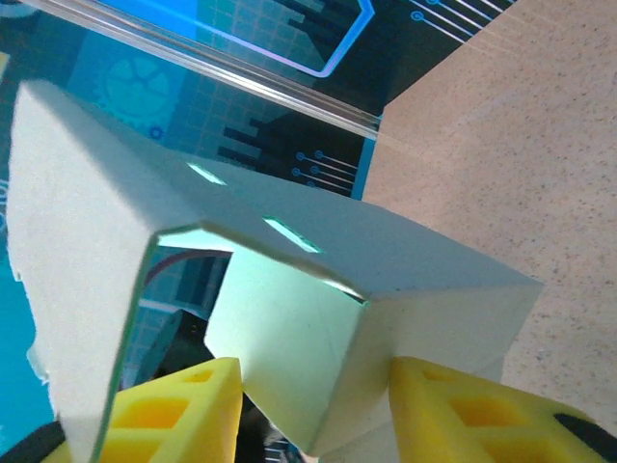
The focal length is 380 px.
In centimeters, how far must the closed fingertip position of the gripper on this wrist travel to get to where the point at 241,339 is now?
2.3

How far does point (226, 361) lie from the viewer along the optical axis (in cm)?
8.7

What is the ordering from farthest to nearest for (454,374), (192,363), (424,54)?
(424,54) > (192,363) > (454,374)

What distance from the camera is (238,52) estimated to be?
750 mm

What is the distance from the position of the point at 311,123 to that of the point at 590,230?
64.4 centimetres

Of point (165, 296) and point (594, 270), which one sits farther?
point (165, 296)

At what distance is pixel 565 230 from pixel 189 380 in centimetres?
34.0

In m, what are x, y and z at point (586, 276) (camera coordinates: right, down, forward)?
(0.212, 0.031, 0.287)

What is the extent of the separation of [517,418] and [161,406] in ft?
0.211

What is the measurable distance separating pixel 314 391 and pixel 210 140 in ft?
2.509

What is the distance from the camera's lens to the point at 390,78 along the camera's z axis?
2.295 ft

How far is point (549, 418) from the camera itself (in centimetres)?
6.1

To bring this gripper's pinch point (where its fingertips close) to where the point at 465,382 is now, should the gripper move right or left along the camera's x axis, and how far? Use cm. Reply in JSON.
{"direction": "right", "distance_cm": 2.9}

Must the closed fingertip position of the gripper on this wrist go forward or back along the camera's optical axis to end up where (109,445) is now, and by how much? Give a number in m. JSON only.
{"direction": "back", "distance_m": 0.034}

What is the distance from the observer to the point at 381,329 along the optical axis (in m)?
0.080

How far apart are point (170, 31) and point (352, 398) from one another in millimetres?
830

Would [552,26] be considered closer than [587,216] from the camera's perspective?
No

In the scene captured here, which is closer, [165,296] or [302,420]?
[302,420]

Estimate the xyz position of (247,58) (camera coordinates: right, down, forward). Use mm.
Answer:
(-127, -358, 760)

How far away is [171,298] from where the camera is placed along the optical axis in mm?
738

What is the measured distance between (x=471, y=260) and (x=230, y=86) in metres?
0.760

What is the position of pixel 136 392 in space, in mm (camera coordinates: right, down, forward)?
(-33, 30, 72)

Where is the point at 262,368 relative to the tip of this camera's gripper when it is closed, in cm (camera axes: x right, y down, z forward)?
(-1.3, -0.1, 0.2)

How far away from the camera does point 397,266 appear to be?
98 mm

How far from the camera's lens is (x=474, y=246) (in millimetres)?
415

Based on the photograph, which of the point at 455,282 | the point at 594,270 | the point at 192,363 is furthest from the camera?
the point at 594,270

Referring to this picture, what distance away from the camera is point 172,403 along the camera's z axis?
0.071 metres
